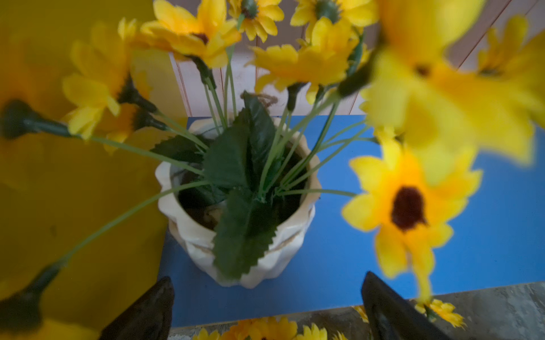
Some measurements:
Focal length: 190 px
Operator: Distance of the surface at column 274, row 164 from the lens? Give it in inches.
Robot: 3.5 inches
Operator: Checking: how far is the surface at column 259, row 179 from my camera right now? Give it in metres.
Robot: 0.092 metres
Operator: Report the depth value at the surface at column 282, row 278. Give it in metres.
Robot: 0.143 metres
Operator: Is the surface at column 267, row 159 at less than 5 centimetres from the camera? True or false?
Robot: false
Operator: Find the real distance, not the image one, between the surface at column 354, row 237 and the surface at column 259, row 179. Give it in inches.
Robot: 4.6 inches
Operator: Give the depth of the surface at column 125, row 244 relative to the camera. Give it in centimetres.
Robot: 10.6 centimetres
